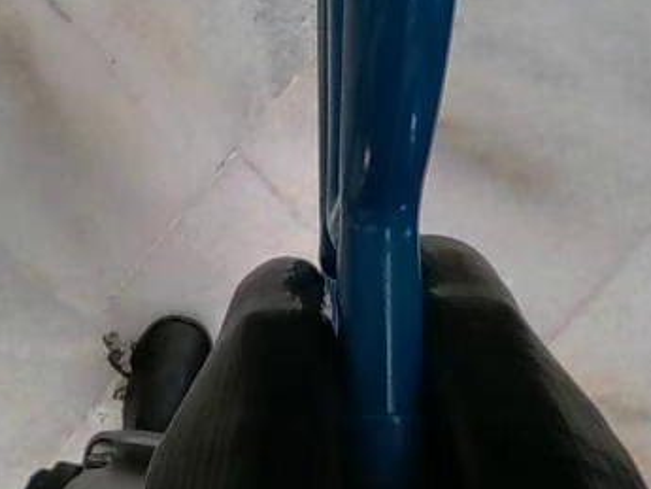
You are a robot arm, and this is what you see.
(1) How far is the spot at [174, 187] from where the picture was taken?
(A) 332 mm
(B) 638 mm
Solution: (B)
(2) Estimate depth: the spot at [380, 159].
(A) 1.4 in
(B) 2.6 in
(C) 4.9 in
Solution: (B)
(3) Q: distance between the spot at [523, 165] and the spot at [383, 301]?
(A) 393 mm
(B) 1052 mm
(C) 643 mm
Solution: (C)
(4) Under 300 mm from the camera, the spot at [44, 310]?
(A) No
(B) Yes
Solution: (A)
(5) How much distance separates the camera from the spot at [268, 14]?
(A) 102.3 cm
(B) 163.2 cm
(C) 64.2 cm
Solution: (C)
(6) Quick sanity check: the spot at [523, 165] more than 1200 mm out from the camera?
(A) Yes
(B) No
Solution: (B)
